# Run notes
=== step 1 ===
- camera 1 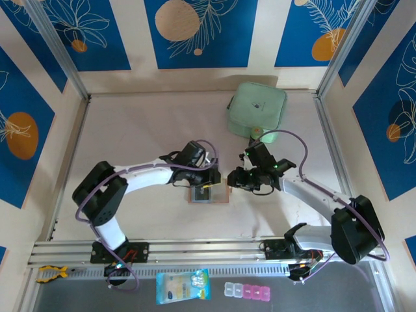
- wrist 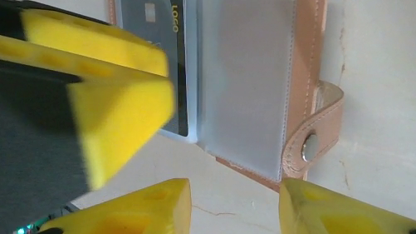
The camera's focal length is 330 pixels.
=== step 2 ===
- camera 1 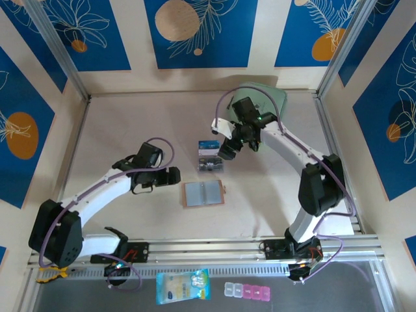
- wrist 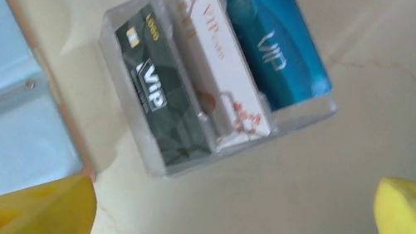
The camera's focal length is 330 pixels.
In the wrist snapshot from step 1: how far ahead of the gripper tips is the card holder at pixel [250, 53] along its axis Around 8.0 cm
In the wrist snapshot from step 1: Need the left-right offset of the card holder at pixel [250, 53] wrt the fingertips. 0.7 cm to the right
